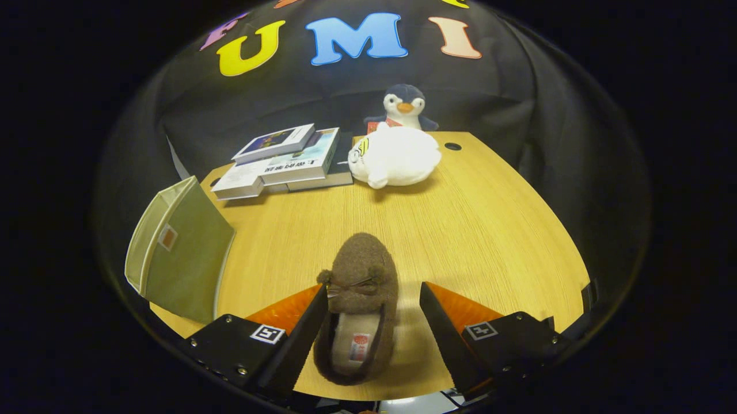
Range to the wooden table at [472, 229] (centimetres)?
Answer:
30.2 cm
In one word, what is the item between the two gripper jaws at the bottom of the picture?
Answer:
Slipper
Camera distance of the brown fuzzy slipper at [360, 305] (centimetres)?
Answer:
16.8 cm
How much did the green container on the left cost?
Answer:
Can't tell from the photo.
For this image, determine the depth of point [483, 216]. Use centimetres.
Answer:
31.8 cm
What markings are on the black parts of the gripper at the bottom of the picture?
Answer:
They have square black-and-white coded markers on them.
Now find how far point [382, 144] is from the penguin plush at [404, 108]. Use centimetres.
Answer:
13.5 cm
